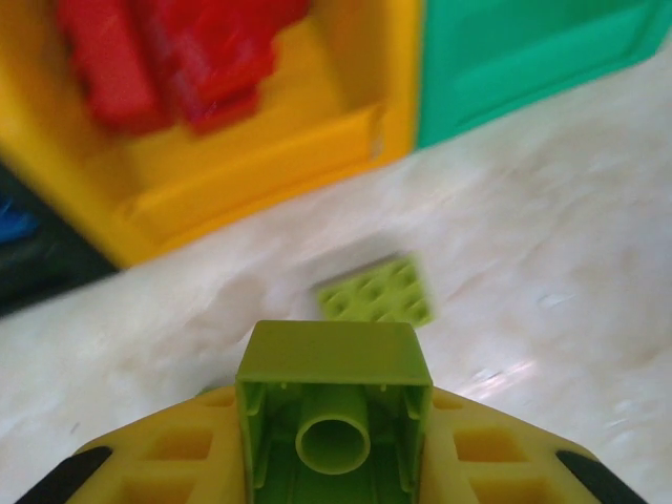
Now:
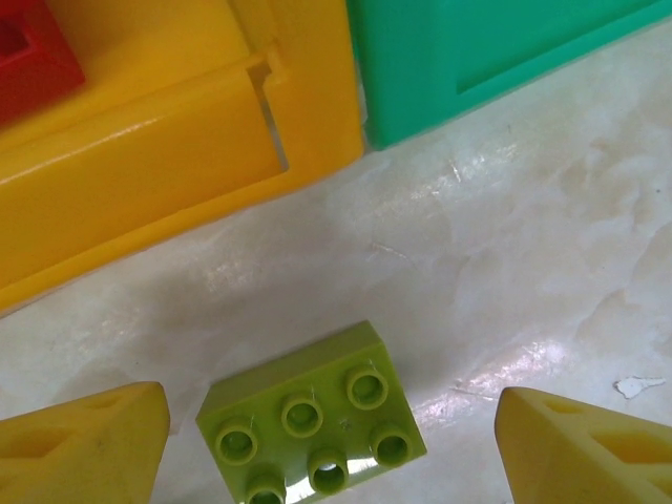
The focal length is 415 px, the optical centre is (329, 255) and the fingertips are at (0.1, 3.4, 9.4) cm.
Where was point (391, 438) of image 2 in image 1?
[415, 310]
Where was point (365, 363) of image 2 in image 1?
[405, 266]
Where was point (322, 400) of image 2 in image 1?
[381, 285]
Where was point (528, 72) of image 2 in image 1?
[492, 116]
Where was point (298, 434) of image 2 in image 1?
[369, 301]
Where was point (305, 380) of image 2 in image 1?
[372, 274]
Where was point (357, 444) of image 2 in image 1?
[398, 312]
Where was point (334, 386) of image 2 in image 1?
[388, 278]
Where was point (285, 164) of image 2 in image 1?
[377, 153]
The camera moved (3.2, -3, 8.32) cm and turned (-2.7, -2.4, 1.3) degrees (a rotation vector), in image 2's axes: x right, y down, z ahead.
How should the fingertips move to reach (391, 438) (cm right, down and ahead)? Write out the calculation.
In image 1: (415, 310)
Lens distortion: small
Without the rotation = (415, 310) rotated by (2.7, 2.4, -1.3) degrees = (434, 288)
Shift in y = 288 - 438 = -150 px
Pixels from centre = 288 - 255 = 33 px
Depth = (focal length * move down - pixels from centre * move ahead) / shift = (415 * (-3) - 33 * 8.32) / (-150) = (-1245 - 274.56) / (-150) = -1519.56 / (-150) = 10.1 cm
Right of the camera = (x - centre x) * depth / focal length = (391 - 329) * 10.1 / 415 = 1.5 cm
Down from the camera = (y - centre y) * depth / focal length = (438 - 255) * 10.1 / 415 = 4.5 cm
From the fingertips = (right, down, depth) - fingertips = (1.5, 4.5, 10.1) - (0.1, 3.4, 9.4) = (1.4, 1.1, 0.7) cm
Would the fingertips close on that exact spot? maybe
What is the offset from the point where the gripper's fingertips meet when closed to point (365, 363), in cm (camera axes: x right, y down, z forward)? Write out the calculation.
In image 1: (405, 266)
Lens distortion: small
Without the rotation = (405, 266) rotated by (2.7, 2.4, -1.3) degrees = (423, 245)
Shift in y = 245 - 363 = -118 px
Pixels from centre = 245 - 255 = -10 px
Depth = (focal length * move down - pixels from centre * move ahead) / shift = (415 * (-3) - (-10) * 8.32) / (-118) = (-1245 - (-83.2)) / (-118) = -1161.8 / (-118) = 9.8 cm
Right of the camera = (x - centre x) * depth / focal length = (365 - 329) * 9.8 / 415 = 0.9 cm
Down from the camera = (y - centre y) * depth / focal length = (363 - 255) * 9.8 / 415 = 2.6 cm
From the fingertips = (right, down, depth) - fingertips = (0.9, 2.6, 9.8) - (0.1, 3.4, 9.4) = (0.8, -0.8, 0.4) cm
Would the fingertips close on that exact spot? maybe
